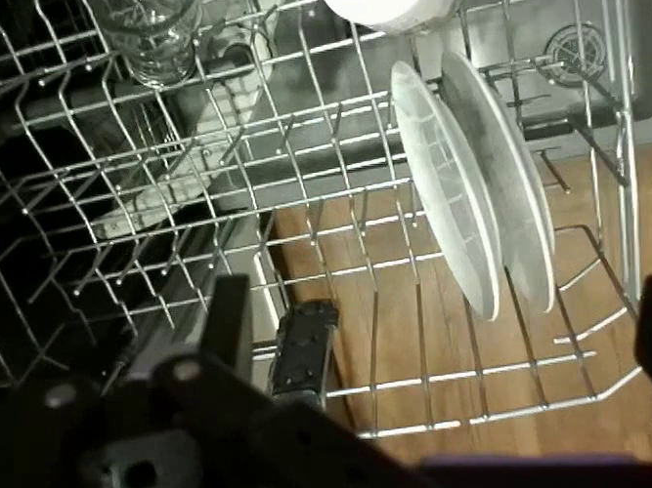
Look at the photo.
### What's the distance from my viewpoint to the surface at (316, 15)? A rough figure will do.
22 inches

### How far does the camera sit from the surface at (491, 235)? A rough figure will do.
18 inches

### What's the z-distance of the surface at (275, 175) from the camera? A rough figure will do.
26 inches

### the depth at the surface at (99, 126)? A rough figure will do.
24 inches

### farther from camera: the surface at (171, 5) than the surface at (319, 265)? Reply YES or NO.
NO

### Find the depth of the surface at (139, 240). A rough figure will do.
27 inches

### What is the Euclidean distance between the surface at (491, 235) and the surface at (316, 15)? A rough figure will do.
9 inches

